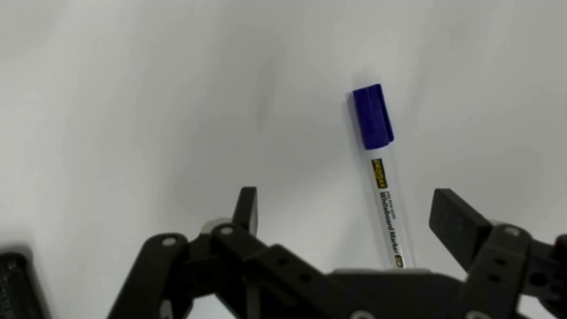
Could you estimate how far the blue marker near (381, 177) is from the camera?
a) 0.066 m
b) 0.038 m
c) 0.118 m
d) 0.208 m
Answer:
d) 0.208 m
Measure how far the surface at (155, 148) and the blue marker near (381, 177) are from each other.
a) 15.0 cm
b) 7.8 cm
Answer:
a) 15.0 cm
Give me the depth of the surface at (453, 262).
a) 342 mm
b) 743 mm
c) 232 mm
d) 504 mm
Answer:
c) 232 mm
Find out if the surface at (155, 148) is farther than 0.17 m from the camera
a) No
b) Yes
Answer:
b) Yes
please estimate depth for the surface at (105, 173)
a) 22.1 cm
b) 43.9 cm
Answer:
a) 22.1 cm
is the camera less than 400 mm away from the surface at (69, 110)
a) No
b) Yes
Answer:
b) Yes
